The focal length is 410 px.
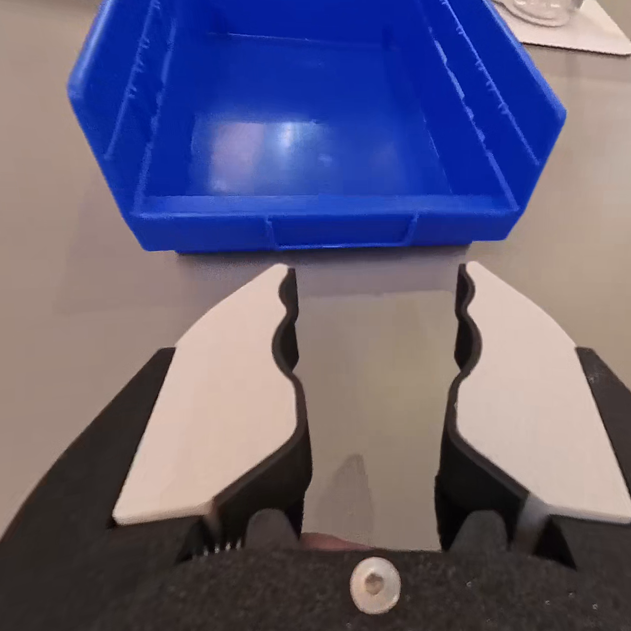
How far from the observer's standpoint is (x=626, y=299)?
242 millimetres

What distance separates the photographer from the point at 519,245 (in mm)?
266

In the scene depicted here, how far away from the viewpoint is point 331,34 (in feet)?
1.284

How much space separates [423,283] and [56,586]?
0.221 meters

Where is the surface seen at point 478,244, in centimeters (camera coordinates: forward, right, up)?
(26.6, 11.4, 5.0)

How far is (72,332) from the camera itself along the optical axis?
0.759 feet

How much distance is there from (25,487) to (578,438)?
210 mm

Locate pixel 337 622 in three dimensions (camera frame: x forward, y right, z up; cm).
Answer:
(4.8, 0.3, -3.4)

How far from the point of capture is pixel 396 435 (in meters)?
0.200

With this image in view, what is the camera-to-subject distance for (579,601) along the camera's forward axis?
4.5 cm

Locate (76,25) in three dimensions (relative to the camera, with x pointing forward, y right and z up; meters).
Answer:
(0.388, -0.200, 0.253)

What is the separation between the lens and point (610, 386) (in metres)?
0.073

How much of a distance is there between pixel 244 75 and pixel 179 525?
37.9 cm

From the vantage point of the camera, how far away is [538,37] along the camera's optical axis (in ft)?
1.400

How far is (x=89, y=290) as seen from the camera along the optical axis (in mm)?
244
